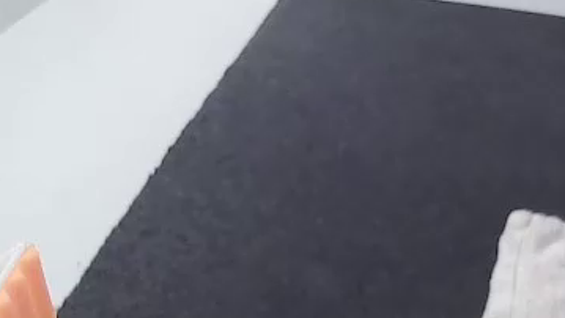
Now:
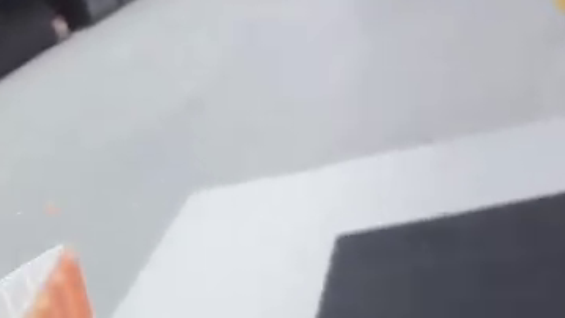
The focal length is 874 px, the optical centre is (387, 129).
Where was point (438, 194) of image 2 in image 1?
out of view
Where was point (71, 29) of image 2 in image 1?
out of view
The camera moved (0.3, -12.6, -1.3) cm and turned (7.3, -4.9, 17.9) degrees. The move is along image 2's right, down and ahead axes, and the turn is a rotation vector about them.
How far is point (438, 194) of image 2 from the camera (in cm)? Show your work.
In image 1: out of view, so can't triangulate
Depth ~ 96.6 cm
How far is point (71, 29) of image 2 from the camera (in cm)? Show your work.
In image 1: out of view, so can't triangulate
Depth ~ 721.6 cm
